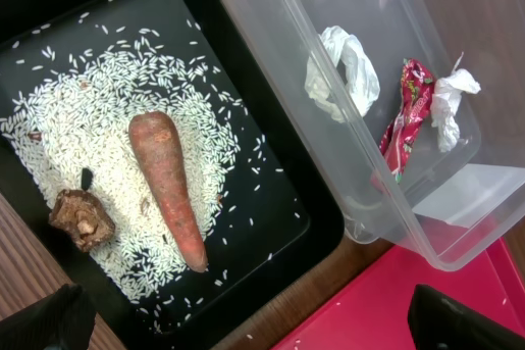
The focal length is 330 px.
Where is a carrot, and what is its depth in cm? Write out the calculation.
Position in the image: (152, 128)
Endpoints: (147, 114), (193, 269)
Apparent span = √((193 − 147)² + (269 − 114)²) = 162 px
Actual span ≈ 12.0 cm
Distance = focal length × actual span / apparent span = 330 × 12.0 / 162 = 24.4 cm
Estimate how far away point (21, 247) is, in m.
0.236
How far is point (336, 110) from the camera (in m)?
0.205
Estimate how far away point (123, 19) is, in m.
0.248
